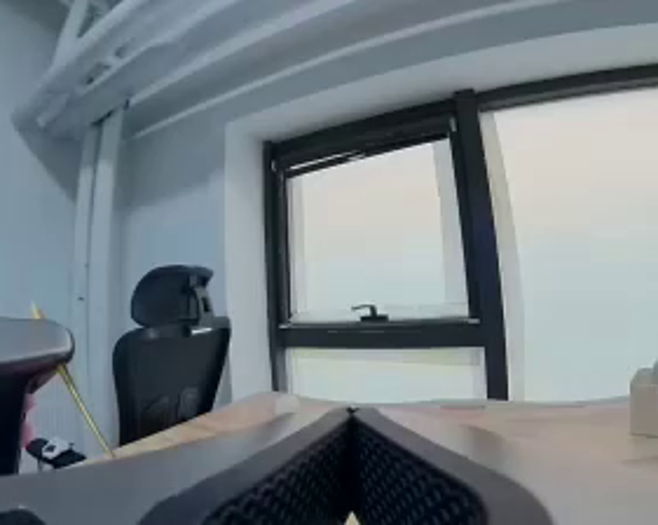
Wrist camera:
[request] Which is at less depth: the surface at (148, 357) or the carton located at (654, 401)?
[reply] In this photo, of the surface at (148, 357) and the carton located at (654, 401), the one closer to the camera is the carton located at (654, 401).
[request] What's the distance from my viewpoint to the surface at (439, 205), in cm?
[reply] Measured from the camera, the surface at (439, 205) is 127.8 cm away.
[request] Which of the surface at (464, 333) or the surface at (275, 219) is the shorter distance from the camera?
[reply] Comparing the surface at (464, 333) and the surface at (275, 219), the smaller distance from the camera belongs to the surface at (464, 333).
